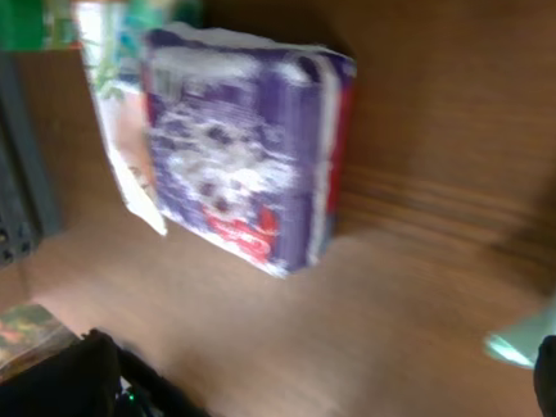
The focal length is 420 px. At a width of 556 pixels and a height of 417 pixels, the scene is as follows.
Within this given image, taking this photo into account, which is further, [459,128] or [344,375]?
[344,375]

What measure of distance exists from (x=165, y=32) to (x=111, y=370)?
21.6 cm

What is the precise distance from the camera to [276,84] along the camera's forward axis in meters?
0.194

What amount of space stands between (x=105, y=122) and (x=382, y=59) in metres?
0.224

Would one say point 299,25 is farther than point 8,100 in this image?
No

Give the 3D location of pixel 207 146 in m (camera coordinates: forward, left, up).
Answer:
(0.235, 0.038, 0.034)

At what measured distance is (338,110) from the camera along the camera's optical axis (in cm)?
20.9

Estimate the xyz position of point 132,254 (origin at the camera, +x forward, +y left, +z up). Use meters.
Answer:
(0.519, 0.172, -0.055)

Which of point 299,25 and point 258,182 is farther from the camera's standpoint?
point 299,25

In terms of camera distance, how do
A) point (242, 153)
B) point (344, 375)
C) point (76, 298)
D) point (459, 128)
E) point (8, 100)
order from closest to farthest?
point (459, 128) → point (242, 153) → point (344, 375) → point (8, 100) → point (76, 298)

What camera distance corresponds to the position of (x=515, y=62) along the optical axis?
0.167 m

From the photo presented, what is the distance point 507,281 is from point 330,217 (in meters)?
0.105

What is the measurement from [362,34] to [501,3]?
70mm

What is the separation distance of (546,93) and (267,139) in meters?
0.125

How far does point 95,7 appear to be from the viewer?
0.985 ft

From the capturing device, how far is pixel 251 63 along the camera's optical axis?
0.659ft

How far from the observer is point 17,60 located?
0.574 metres

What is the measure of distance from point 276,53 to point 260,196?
73 millimetres

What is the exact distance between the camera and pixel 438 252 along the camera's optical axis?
223mm

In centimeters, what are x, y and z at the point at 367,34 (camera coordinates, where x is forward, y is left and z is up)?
(21.1, -4.7, 9.1)

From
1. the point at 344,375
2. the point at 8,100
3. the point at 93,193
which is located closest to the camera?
the point at 344,375

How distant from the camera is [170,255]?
1.485ft

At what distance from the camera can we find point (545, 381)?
0.270 ft
